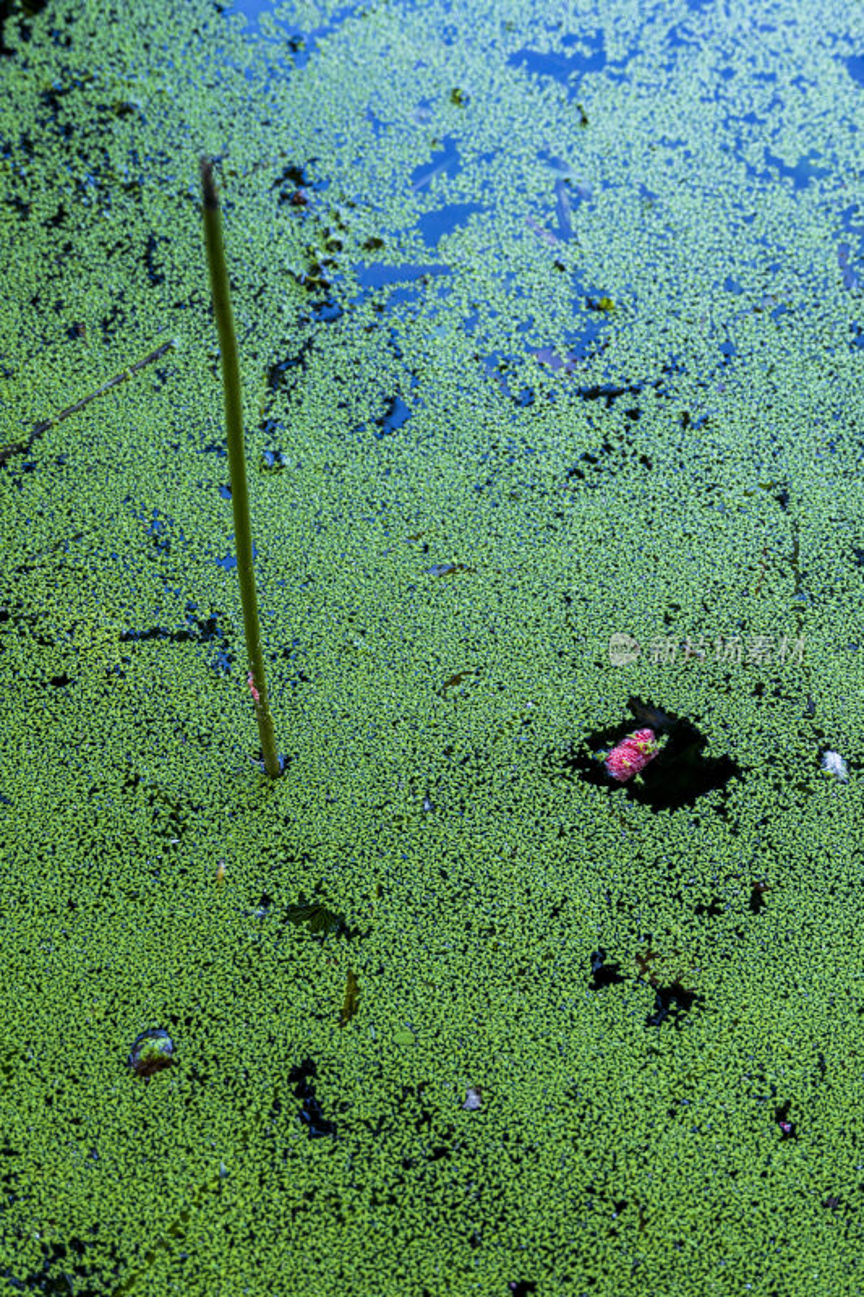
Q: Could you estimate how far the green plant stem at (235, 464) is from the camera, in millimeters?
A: 1065 mm
